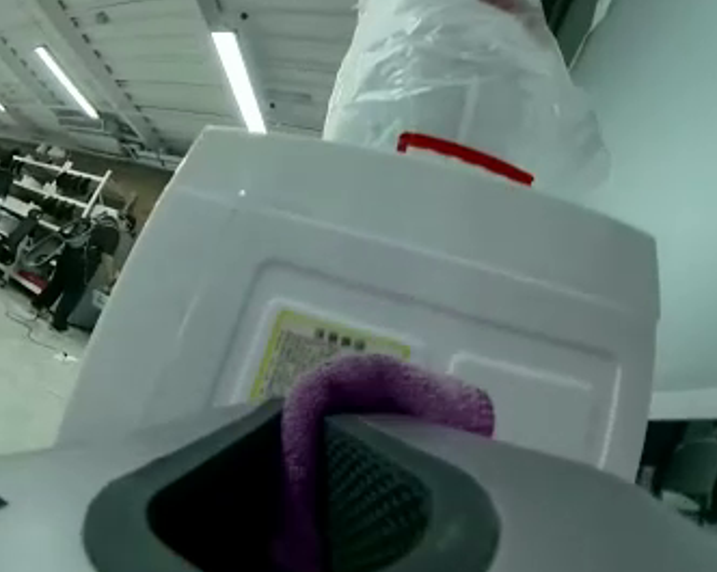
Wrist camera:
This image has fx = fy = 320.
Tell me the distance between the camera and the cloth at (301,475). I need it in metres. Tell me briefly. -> Roughly 0.10 m.
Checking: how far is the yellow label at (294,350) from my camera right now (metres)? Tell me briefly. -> 0.13 m from the camera.
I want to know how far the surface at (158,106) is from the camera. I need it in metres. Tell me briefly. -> Around 3.02 m.
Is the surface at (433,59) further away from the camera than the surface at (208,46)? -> no
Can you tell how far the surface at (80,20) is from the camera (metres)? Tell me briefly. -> About 1.82 m from the camera.
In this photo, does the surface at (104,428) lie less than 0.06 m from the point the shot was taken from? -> no
